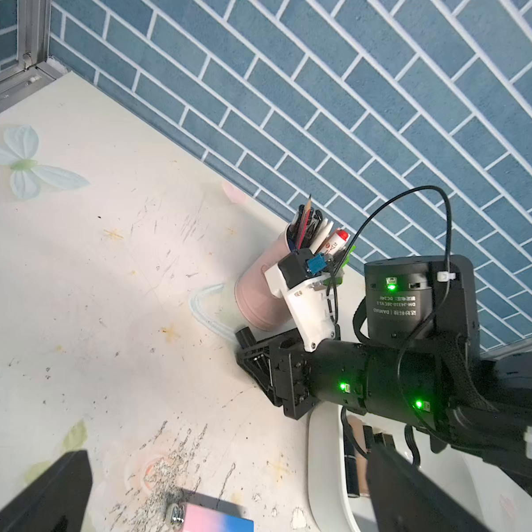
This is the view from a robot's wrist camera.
The pen cup at pixel (x=256, y=294) is located thirty centimetres from the end effector's fingertips.
